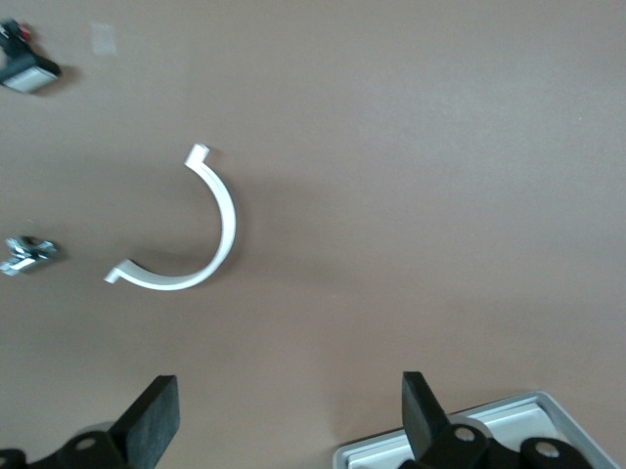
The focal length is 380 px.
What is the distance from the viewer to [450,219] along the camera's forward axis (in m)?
0.429

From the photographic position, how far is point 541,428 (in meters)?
0.458

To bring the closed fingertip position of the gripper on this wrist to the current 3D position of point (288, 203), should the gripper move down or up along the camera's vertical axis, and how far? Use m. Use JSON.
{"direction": "up", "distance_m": 0.102}

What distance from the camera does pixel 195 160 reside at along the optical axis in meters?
0.400

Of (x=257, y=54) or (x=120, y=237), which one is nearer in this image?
(x=257, y=54)

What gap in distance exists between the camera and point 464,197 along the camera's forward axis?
422 millimetres

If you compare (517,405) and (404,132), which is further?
(517,405)

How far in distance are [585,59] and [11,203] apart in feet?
2.127

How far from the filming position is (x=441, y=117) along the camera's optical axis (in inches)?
15.85

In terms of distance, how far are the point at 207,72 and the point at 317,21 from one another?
125mm

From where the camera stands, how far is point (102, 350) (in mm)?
481

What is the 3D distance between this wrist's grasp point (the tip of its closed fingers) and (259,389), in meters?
0.357

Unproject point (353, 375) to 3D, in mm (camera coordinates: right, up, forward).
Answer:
(48, -174, 481)

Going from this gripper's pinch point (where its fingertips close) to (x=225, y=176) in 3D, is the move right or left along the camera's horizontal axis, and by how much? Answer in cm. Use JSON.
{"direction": "left", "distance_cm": 9.1}

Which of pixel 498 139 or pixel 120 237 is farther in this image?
pixel 120 237

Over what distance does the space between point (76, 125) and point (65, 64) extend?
6.2 cm

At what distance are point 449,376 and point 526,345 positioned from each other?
0.334ft

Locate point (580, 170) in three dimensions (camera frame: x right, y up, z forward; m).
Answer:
(0.290, 0.075, 0.412)

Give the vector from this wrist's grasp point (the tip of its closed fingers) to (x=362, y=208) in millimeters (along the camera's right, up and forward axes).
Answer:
(63, 96, 264)

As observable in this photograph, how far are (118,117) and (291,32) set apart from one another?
0.208m

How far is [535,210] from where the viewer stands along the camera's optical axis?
16.68 inches

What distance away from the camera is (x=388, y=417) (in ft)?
1.626

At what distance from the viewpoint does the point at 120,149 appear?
0.418 metres

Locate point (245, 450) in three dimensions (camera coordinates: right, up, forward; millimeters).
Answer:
(-97, -290, 514)

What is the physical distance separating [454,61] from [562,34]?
0.110m
